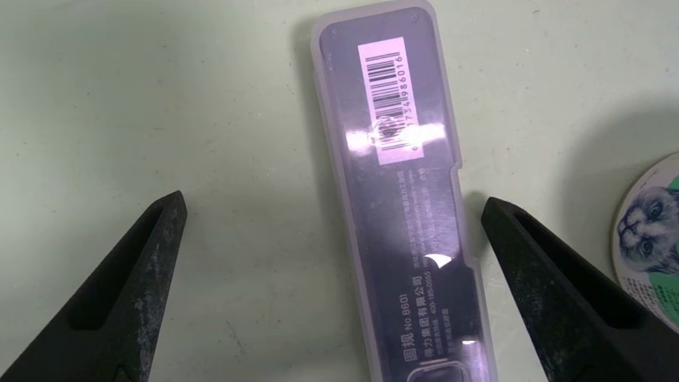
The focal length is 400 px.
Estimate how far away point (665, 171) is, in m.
0.116
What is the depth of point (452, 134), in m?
0.112
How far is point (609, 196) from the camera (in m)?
0.128
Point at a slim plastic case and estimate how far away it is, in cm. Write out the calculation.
Position in the image: (374, 42)
Edges: (347, 228), (462, 207)
Span in pixels = sqrt((462 - 347)^2 + (228 - 207)^2) = 117 px
Actual span: about 3.3 cm
Depth = focal length * actual span / span in pixels = 400 * 3.3 / 117 = 11.3 cm
